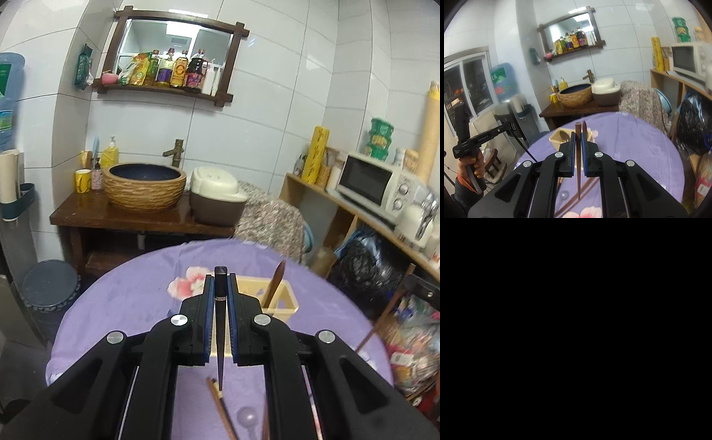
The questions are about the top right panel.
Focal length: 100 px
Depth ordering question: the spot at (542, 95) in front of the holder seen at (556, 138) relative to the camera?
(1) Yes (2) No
(2)

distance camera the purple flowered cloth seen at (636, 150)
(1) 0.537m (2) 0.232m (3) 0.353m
(3)

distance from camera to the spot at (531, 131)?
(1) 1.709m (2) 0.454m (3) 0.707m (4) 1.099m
(4)

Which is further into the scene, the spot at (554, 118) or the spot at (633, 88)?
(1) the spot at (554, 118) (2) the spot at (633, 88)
(1)

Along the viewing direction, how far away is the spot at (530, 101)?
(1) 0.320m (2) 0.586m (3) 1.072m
(3)

